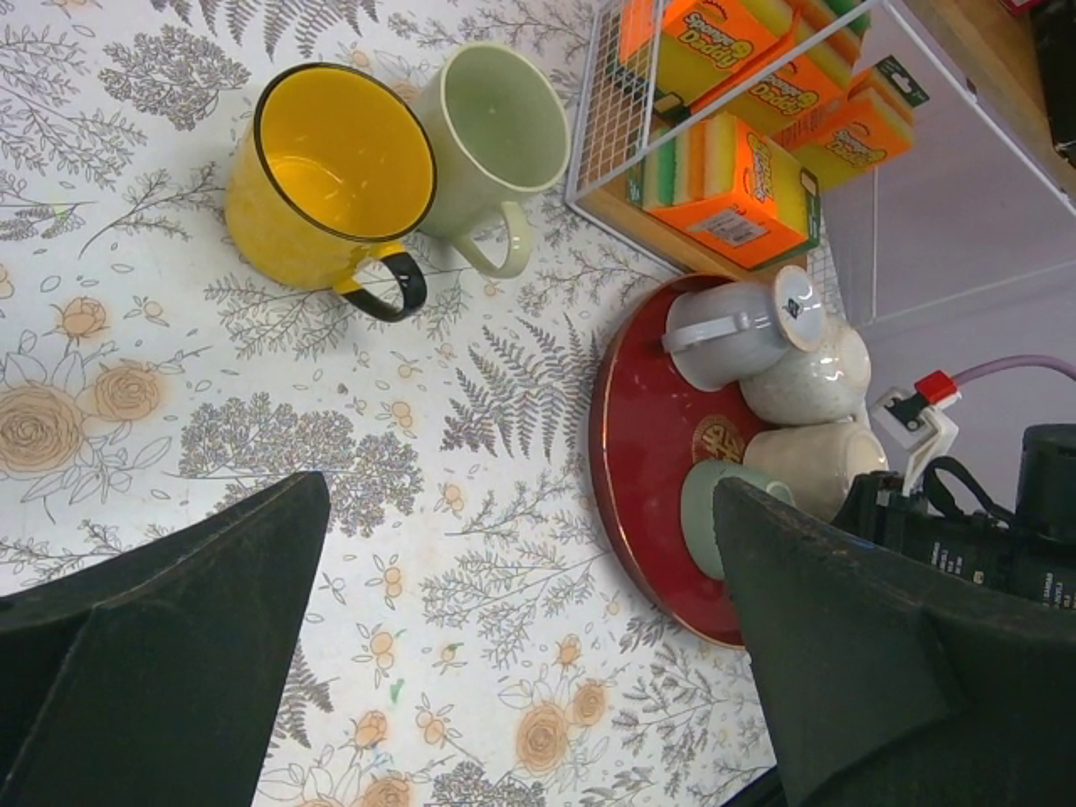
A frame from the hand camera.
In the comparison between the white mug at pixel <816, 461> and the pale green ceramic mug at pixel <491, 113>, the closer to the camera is the pale green ceramic mug.
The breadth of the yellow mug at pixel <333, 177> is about 0.09 m.
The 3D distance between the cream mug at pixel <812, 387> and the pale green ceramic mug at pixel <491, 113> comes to 0.32 m.
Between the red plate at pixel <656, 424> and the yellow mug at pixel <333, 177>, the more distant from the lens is the red plate.
